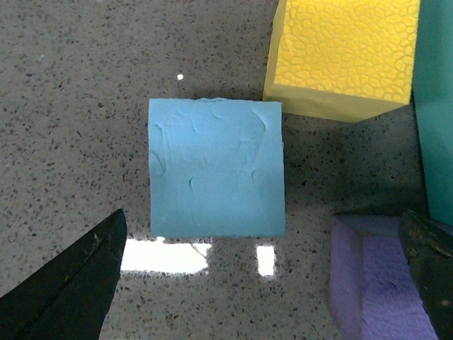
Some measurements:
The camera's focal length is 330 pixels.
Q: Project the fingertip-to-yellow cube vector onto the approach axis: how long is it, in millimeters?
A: 63 mm.
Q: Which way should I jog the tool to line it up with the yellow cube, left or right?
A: Right.
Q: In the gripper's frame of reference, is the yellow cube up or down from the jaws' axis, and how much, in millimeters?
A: 30 mm up.
